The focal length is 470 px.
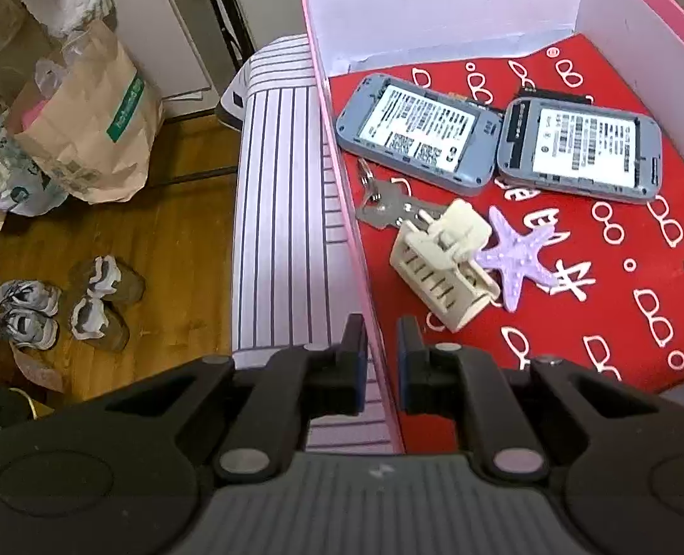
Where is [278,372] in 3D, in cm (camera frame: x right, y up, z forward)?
(-1.3, -2.0, 9.5)

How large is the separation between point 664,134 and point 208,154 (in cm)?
108.8

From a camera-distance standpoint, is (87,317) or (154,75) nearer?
(87,317)

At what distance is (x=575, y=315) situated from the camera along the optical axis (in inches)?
8.31

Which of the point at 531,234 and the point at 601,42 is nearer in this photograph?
the point at 531,234

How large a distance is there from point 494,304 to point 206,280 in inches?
34.18

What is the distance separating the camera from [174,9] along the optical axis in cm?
93.7

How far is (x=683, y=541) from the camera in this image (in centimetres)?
3.8

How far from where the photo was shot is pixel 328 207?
27.7 cm

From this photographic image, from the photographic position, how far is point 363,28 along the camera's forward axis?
0.914 ft

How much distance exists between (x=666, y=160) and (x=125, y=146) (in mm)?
962

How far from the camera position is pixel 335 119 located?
28.1 centimetres

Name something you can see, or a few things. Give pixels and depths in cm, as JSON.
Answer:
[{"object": "purple starfish", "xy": [517, 257], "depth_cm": 21.7}]

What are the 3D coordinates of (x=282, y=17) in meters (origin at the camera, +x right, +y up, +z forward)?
(-0.140, 0.566, 0.923)

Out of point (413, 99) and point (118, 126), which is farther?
point (118, 126)

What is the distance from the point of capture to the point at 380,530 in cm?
5.0

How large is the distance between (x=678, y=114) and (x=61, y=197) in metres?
1.15

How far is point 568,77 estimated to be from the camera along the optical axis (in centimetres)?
27.1
